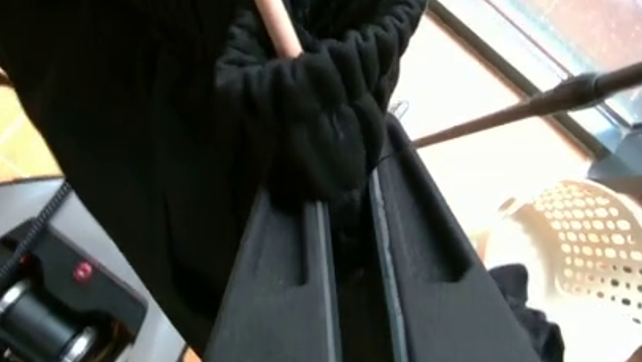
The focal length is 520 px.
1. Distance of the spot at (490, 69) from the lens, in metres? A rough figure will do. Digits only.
1.37
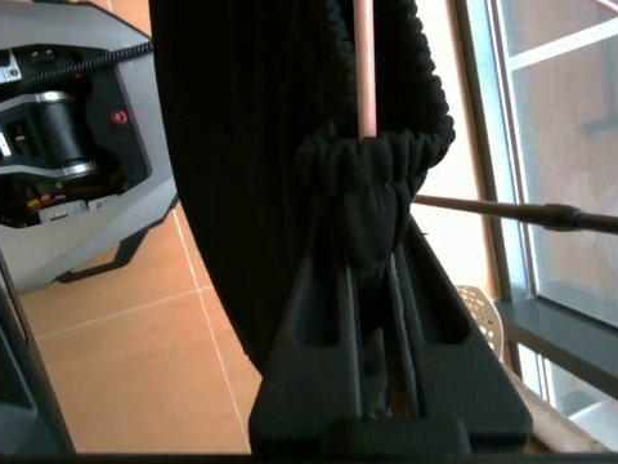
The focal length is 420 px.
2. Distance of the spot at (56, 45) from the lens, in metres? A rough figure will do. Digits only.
0.82
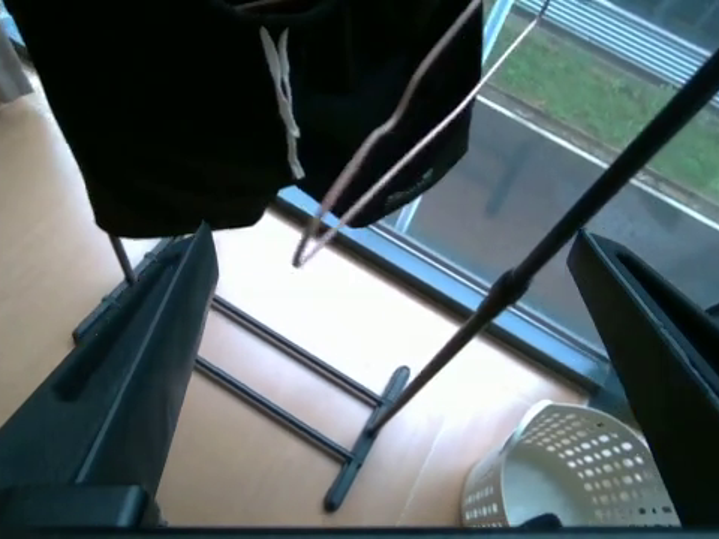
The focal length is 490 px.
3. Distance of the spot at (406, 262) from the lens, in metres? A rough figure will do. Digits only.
1.52
